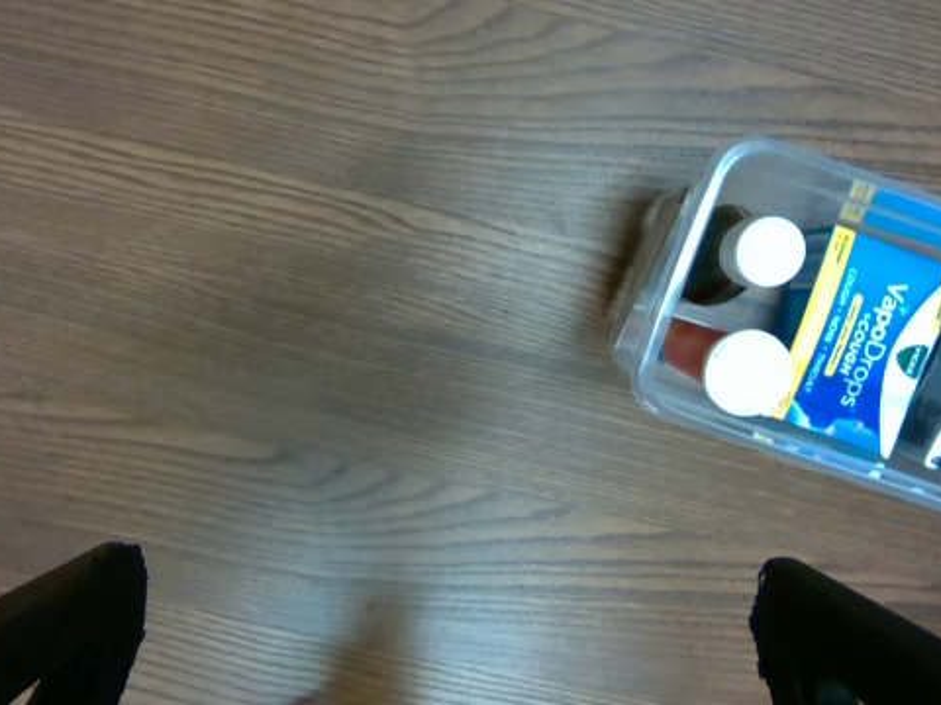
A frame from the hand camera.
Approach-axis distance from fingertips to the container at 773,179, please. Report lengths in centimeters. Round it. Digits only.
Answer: 24
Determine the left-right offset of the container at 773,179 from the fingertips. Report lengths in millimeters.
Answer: right 156
